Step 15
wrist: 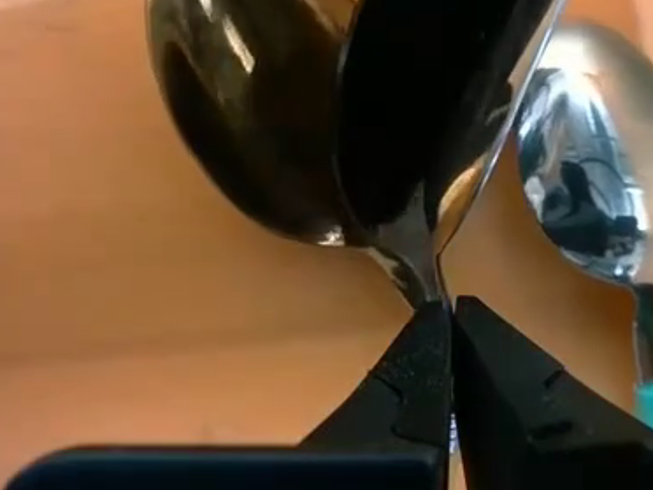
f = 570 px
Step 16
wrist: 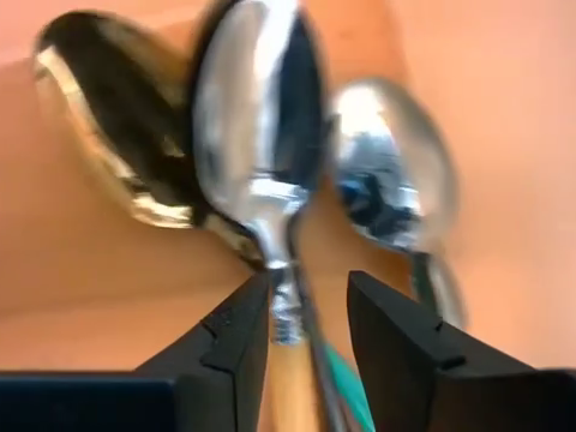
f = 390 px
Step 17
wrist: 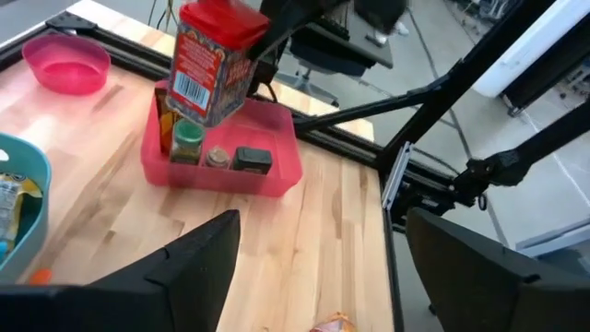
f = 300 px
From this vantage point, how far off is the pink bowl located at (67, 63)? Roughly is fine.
roughly 54 centimetres
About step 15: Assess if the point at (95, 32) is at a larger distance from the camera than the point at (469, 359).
yes
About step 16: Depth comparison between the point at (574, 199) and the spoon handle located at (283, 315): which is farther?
the point at (574, 199)
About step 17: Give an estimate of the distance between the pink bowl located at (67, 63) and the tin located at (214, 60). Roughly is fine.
roughly 51 centimetres
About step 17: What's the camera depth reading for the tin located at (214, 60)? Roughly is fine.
roughly 20 centimetres
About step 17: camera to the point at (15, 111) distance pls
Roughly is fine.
roughly 45 centimetres
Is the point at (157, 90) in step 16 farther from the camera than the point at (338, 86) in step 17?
no
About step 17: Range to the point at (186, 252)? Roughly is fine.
roughly 7 centimetres
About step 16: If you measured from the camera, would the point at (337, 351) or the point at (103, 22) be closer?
the point at (103, 22)
